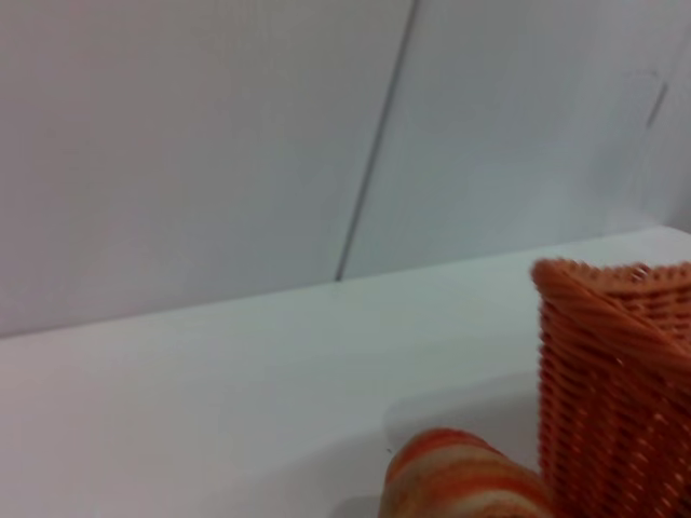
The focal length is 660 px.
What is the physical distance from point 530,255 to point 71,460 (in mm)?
440

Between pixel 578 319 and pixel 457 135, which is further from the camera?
pixel 457 135

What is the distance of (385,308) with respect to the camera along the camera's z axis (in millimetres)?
400

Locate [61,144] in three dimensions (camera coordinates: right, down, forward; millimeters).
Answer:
(-106, -45, 255)

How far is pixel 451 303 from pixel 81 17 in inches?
11.09

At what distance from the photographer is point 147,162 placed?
283mm

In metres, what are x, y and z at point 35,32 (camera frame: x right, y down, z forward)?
(-0.104, -0.079, 0.229)

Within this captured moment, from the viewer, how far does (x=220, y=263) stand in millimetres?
341

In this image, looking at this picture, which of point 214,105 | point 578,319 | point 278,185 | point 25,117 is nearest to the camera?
point 578,319

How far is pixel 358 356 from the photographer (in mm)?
338

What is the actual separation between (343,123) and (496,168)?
0.559ft

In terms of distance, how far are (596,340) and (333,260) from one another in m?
0.216

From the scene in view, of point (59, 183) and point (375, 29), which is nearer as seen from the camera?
point (59, 183)

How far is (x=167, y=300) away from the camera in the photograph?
1.079ft

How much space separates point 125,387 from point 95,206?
0.077m

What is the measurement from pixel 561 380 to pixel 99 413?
0.169 m

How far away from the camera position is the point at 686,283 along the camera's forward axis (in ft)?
0.990

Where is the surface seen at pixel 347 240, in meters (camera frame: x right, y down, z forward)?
(0.005, -0.013, 0.402)

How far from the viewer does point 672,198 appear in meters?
0.787

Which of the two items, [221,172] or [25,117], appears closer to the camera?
[25,117]

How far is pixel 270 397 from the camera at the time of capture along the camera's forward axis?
11.29 inches

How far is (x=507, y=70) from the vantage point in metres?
0.427

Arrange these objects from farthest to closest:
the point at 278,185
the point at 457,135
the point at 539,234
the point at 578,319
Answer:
the point at 539,234, the point at 457,135, the point at 278,185, the point at 578,319
